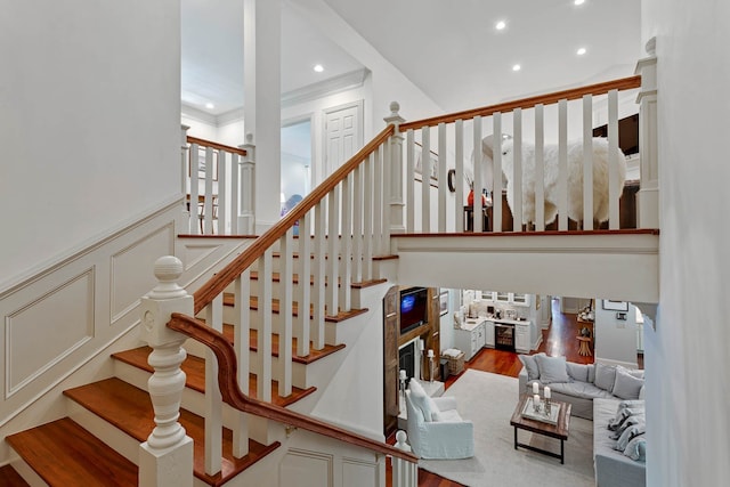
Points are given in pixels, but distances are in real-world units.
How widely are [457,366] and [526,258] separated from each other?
5.79 m

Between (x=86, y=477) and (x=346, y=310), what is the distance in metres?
1.31

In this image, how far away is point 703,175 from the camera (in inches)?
33.3

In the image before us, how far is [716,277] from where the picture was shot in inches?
29.3

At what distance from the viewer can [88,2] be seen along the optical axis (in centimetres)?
208

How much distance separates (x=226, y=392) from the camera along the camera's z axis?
3.80 ft

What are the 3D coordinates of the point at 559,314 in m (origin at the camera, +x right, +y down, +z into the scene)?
(7.34, 2.67, 13.02)

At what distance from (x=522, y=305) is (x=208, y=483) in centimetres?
901

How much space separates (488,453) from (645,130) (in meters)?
4.46

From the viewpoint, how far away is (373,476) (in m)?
2.08

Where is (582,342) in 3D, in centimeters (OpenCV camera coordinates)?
(547, 250, 868)

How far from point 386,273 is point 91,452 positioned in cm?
175

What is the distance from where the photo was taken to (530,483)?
4.06m

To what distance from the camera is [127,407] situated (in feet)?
5.57

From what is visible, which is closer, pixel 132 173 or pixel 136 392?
pixel 136 392

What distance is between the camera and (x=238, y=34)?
4.03 metres

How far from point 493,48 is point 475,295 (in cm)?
655

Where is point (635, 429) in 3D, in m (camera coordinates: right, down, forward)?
(2.87, 1.97, 3.65)

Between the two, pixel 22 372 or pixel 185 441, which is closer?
pixel 185 441

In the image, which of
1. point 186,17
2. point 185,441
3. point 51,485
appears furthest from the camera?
point 186,17

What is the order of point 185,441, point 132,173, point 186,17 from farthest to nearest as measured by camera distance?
point 186,17 > point 132,173 > point 185,441

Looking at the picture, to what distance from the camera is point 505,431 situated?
5.13 metres

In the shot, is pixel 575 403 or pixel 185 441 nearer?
pixel 185 441
